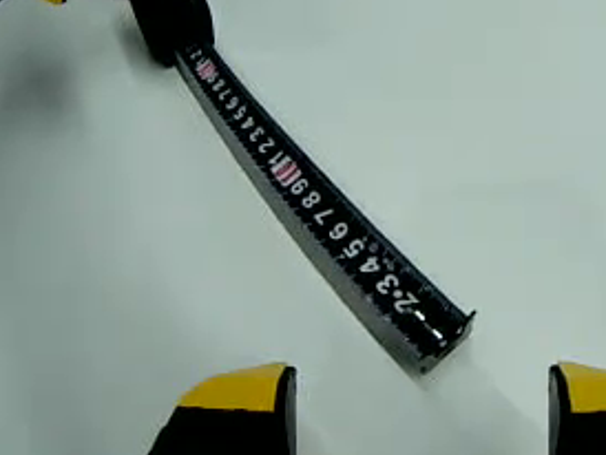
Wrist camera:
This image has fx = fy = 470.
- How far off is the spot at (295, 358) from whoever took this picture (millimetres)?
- Looks like 175 mm.
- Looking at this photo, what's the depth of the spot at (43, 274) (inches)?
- It's about 8.6 in away.
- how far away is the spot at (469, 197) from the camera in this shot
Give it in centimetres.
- Estimated at 19.4 cm.
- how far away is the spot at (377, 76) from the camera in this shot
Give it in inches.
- Approximately 9.6 in.
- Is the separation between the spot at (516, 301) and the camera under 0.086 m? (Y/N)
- N
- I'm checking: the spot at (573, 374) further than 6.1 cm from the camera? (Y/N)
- Y
